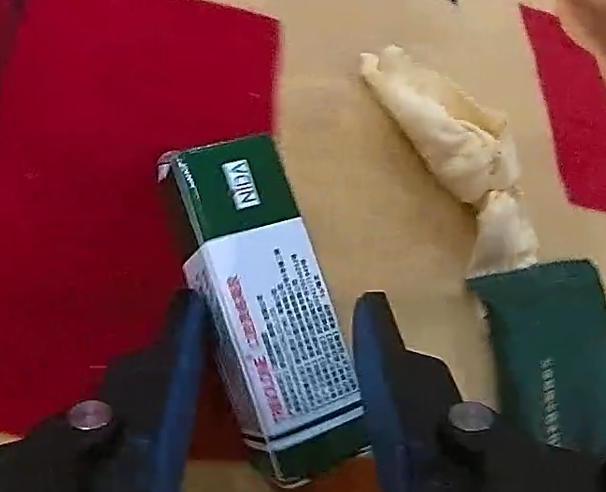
Of the spot at (129, 271) and the spot at (487, 274), which one is farther from the camera? -> the spot at (487, 274)
Let me know the depth of the spot at (10, 480). [centimetres] -> 7.1 cm
What distance separates the spot at (487, 274) from the spot at (476, 457), in centimetres? -> 9.3 cm
